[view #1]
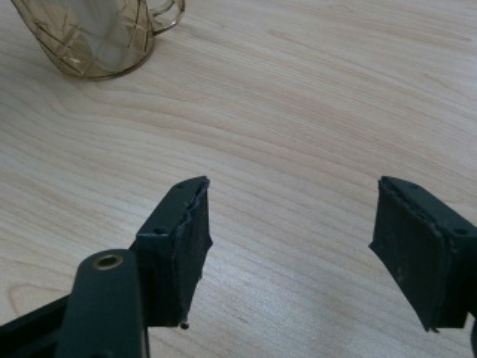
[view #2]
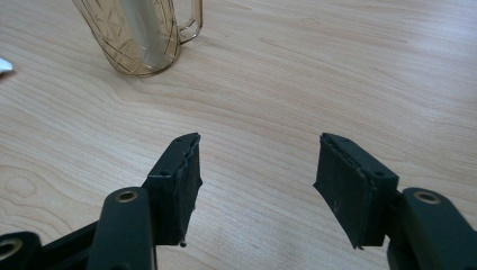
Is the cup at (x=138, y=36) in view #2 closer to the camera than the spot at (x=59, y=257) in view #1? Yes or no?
No.
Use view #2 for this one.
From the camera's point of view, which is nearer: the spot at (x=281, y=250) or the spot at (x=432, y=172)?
The spot at (x=281, y=250).
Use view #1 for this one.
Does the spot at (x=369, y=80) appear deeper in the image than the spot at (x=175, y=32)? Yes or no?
No.
